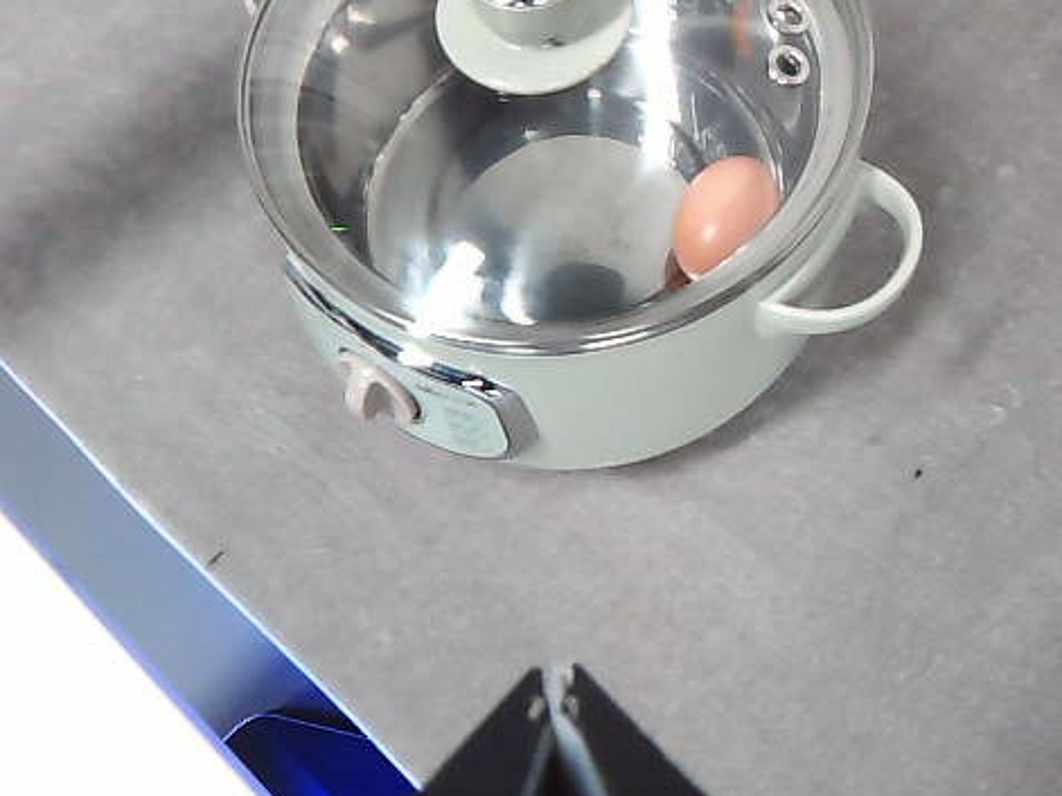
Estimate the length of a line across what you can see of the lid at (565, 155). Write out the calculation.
Real size ~ 23.3 cm
Edges: (246, 155), (855, 155)
Size in pixels = 855 - 246 = 609 px
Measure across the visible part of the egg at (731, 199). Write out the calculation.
Real size ~ 5.3 cm
Edges: (675, 256), (766, 165)
Size in pixels = sqrt((766 - 675)**2 + (256 - 165)**2) = 129 px
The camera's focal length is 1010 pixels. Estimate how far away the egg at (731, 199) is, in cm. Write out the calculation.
Depth = focal length * real size / size in pixels = 1010 * 5.3 / 129 = 41.5 cm
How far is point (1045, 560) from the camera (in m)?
0.451
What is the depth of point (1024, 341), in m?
0.485
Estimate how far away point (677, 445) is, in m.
0.451
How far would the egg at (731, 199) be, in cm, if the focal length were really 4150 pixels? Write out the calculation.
Depth = focal length * real size / size in pixels = 4150 * 5.3 / 129 = 170.5 cm
